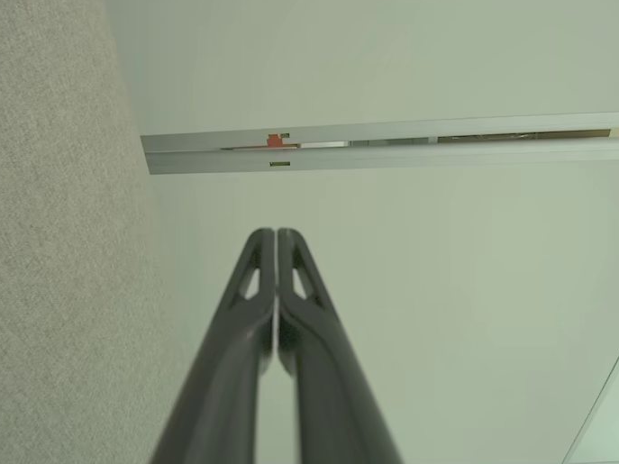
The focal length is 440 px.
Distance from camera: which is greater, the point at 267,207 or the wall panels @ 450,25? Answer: the point at 267,207
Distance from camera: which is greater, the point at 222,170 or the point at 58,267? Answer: the point at 222,170
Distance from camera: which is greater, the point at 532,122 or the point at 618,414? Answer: the point at 618,414
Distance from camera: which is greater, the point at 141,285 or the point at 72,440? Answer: the point at 141,285
